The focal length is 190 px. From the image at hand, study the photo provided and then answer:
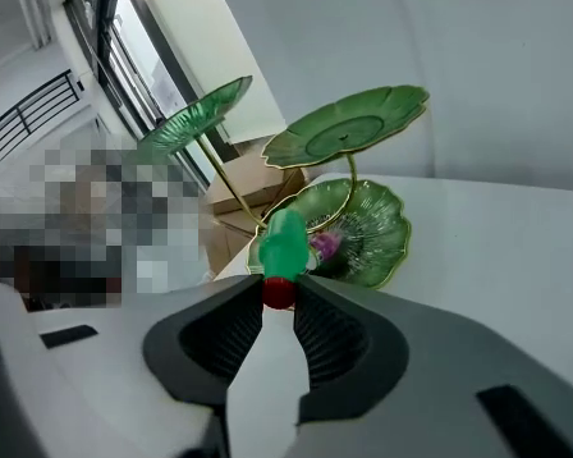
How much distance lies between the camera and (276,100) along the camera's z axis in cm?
42.4

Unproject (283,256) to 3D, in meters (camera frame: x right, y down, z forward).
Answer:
(-0.002, 0.017, 0.120)

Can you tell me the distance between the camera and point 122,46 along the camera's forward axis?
0.924 meters

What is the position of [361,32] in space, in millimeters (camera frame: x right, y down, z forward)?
(143, -344, 223)

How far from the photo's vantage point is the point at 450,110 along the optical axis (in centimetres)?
25.3

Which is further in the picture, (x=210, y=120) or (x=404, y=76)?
(x=404, y=76)

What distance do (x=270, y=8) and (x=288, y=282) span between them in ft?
1.643

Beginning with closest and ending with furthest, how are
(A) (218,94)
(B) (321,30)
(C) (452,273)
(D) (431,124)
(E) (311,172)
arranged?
(A) (218,94)
(C) (452,273)
(B) (321,30)
(D) (431,124)
(E) (311,172)

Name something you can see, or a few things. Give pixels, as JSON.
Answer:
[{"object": "green tube", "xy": [287, 242]}]

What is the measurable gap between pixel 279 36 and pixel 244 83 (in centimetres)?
31.6

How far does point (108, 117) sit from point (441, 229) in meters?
4.173

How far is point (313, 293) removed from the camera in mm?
94

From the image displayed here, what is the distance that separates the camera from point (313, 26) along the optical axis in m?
0.246

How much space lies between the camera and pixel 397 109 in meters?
0.172

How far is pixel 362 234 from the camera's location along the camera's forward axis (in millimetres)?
282

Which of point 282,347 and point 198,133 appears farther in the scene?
point 282,347

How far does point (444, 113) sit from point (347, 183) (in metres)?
0.240

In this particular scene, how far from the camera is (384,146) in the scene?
0.387 meters
